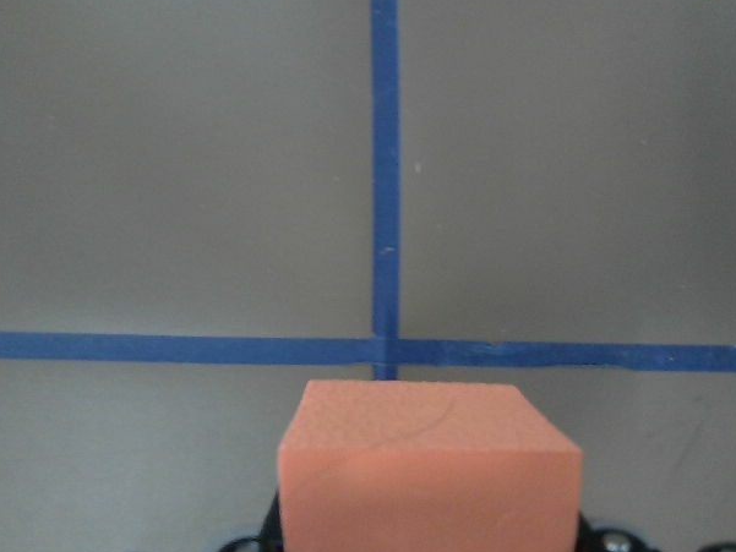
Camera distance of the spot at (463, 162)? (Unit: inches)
Approximately 8.2 in
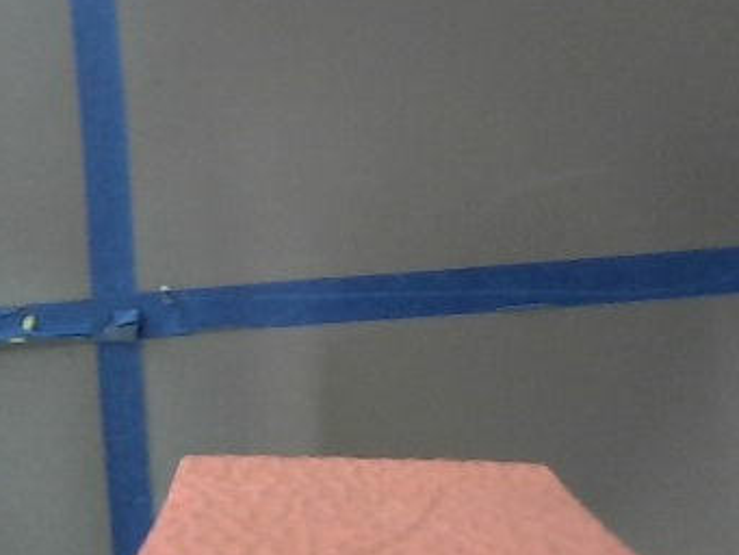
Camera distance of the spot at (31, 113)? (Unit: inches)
Approximately 8.5 in
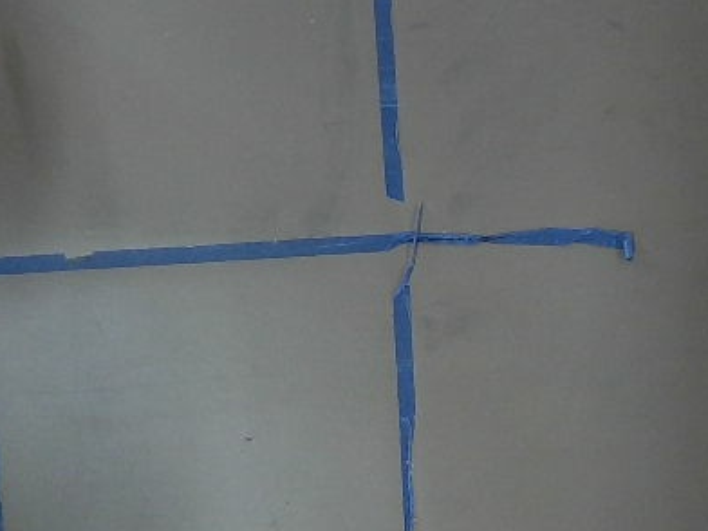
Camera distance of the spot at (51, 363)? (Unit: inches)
Approximately 19.6 in
